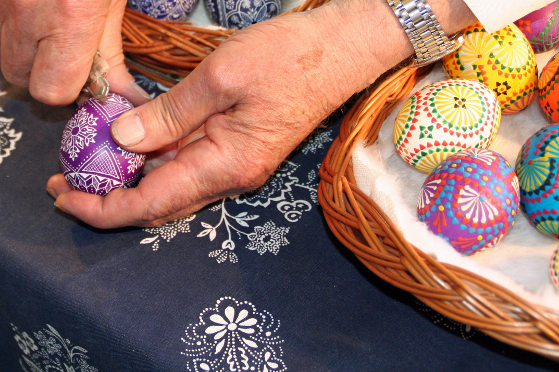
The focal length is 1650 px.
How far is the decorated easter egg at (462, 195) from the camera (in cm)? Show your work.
Endpoints: (468, 149), (468, 254)
Real span ≈ 4.9 cm
Apparent span = 254 - 149 = 105 px
Distance = focal length · real span / apparent span = 1650 · 4.9 / 105 = 77.0 cm
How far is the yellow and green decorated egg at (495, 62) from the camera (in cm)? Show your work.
Endpoints: (464, 33), (537, 83)
Real span ≈ 4.4 cm
Apparent span = √((537 - 464)² + (83 - 33)²) = 88 px
Distance = focal length · real span / apparent span = 1650 · 4.4 / 88 = 82.5 cm
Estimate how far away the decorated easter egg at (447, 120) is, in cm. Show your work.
Endpoints: (394, 145), (498, 100)
Real span ≈ 5.5 cm
Apparent span = √((498 - 394)² + (145 - 100)²) = 113 px
Distance = focal length · real span / apparent span = 1650 · 5.5 / 113 = 80.3 cm
